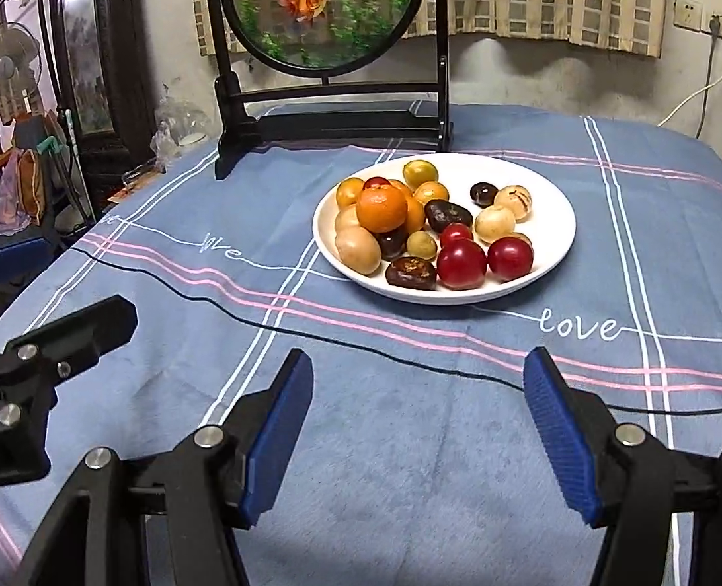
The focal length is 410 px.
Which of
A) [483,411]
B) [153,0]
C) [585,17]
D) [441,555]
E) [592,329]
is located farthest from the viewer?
[153,0]

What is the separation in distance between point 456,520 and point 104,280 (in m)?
0.44

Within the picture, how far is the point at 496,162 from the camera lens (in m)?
0.44

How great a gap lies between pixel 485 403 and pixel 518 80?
104.3 centimetres

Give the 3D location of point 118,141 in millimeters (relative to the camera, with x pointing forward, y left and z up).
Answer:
(1398, 1040, 587)

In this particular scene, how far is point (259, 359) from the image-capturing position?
32.1 cm

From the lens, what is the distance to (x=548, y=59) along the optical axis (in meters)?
0.89

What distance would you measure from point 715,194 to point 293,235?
1.728ft

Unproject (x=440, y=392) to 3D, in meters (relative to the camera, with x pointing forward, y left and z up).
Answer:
(0.270, -0.053, -0.069)

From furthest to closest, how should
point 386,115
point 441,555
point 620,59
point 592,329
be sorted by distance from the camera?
point 620,59 > point 386,115 > point 592,329 > point 441,555

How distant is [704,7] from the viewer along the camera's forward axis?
22.58 inches

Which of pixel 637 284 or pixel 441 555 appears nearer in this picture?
pixel 441 555

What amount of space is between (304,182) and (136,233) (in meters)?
0.24

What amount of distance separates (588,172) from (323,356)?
0.39 metres

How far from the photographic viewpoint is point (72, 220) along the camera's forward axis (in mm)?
1712

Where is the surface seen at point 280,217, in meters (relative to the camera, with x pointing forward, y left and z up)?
(0.462, 0.096, 0.086)

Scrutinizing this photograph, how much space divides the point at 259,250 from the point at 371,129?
259 mm

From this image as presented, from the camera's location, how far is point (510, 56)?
3.050 ft

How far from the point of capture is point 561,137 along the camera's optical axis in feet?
1.67

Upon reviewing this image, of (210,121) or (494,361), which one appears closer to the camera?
(494,361)

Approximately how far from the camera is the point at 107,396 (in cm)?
29.6

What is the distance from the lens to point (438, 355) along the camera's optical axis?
29.3 cm

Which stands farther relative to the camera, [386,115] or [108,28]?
[108,28]
